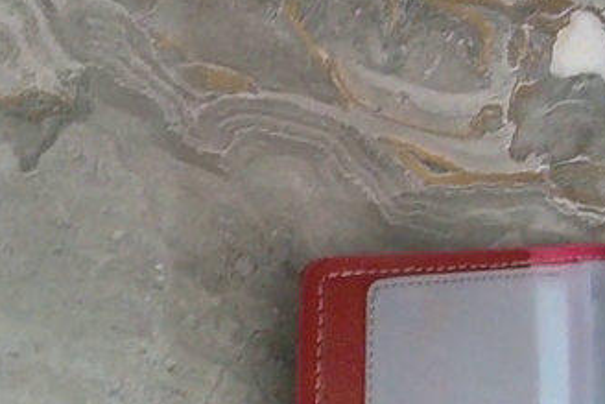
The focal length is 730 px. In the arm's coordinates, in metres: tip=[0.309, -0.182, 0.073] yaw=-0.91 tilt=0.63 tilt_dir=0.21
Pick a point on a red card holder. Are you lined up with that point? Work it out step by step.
Red card holder: pixel (340, 288)
Going straight down, the gripper lands at: (182, 299)
Offset right in the image ≈ 0.027 m
Offset up in the image ≈ 0.003 m
Image right, in the arm's axes = (cos(yaw), sin(yaw)) = (cos(-0.91), sin(-0.91)) = (0.614, -0.790)
Image up, in the arm's axes = (-sin(yaw), cos(yaw)) = (0.790, 0.614)
Move = offset right · image right + offset up · image up = 0.027 · (0.614, -0.790) + 0.003 · (0.790, 0.614) = (0.019, -0.019) m
Goal = tip + move = (0.309, -0.182) + (0.019, -0.019) = (0.328, -0.201) m
Length of the move = √(0.019² + (-0.019)²) = 0.027 m
Lined up (within 0.02 m)? 0.027 ≥ 0.02, so no
